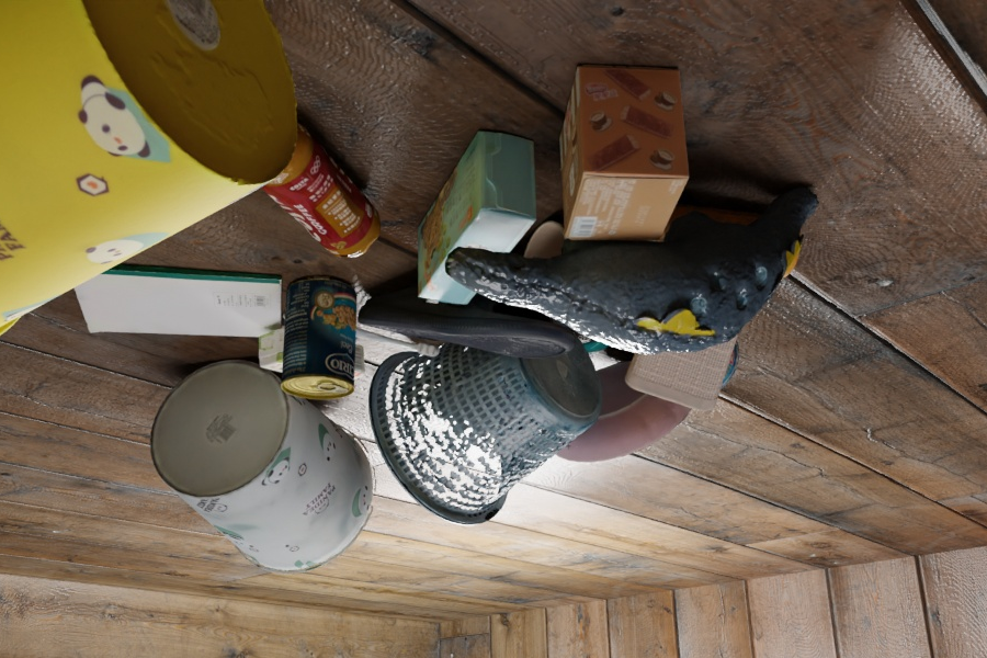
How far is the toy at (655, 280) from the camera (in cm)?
82.0
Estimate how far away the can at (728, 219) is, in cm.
92.2
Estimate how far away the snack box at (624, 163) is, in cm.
75.6
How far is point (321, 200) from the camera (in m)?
0.785
